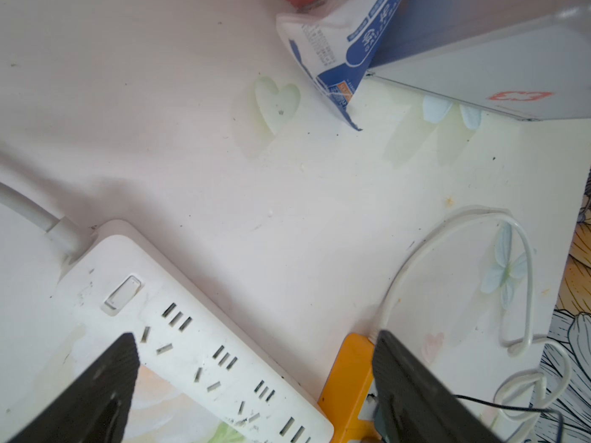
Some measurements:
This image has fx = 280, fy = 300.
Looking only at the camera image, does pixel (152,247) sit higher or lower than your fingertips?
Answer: Higher.
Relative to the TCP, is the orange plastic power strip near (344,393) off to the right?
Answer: Yes.
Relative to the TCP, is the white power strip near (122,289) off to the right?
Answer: No.
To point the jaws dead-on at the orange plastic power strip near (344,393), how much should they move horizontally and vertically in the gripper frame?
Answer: Right: 6.9 centimeters / down: 15.2 centimeters.
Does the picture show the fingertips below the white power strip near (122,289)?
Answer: Yes.
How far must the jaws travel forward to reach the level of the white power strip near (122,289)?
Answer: ~4.1 centimeters.
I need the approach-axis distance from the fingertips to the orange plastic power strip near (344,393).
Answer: ~7.2 centimeters.
